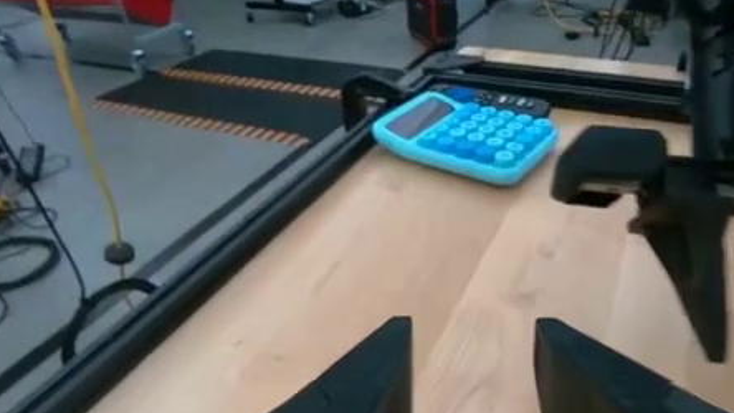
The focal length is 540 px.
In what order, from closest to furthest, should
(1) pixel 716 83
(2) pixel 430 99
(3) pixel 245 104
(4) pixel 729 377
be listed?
(1) pixel 716 83, (4) pixel 729 377, (2) pixel 430 99, (3) pixel 245 104

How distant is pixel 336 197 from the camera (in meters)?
0.470

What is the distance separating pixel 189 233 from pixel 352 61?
1.822m

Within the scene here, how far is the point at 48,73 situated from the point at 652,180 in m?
4.111

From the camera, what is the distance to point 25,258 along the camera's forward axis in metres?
1.967

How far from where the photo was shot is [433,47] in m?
3.519

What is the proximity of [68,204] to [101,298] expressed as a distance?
112.4 centimetres

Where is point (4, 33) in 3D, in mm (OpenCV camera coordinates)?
(-2414, -1147, 4008)

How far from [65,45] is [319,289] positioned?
4258 millimetres

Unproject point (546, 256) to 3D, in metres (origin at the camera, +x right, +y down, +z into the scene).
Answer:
(0.129, 0.036, 0.372)

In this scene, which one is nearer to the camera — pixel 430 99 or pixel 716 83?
pixel 716 83

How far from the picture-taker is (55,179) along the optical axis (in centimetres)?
243.6

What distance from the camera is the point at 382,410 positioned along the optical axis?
68 mm

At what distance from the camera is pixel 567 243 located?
1.253 feet

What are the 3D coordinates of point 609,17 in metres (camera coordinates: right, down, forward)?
(1.697, -1.325, 3.653)

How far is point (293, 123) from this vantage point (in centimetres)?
269.5

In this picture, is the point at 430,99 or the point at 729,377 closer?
the point at 729,377

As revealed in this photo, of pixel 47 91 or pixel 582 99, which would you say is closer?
pixel 582 99

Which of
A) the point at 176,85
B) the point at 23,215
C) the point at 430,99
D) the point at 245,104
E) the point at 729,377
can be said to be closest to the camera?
the point at 729,377

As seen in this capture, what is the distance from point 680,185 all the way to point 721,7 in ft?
0.286

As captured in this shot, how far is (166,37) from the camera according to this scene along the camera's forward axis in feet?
12.309

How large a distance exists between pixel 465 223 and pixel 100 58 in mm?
3941

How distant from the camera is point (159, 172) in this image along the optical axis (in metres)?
2.383
